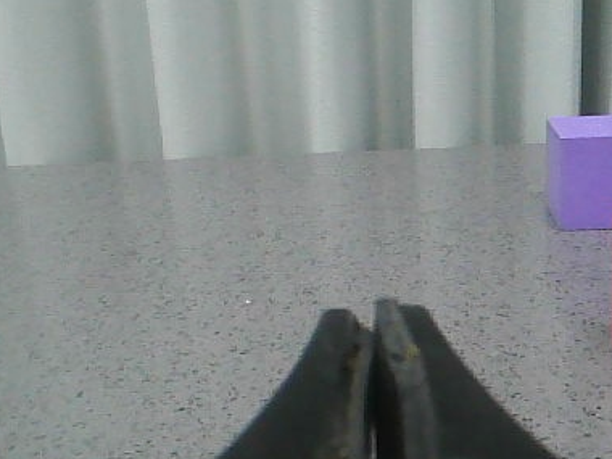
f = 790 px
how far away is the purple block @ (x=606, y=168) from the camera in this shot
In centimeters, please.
46.3 centimeters

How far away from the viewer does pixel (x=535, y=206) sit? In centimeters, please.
52.8 centimeters

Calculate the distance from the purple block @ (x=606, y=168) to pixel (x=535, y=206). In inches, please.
2.9 inches

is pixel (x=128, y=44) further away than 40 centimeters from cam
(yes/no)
yes

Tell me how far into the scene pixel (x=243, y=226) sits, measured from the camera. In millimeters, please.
537 millimeters

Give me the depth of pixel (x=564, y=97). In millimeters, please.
679 millimeters

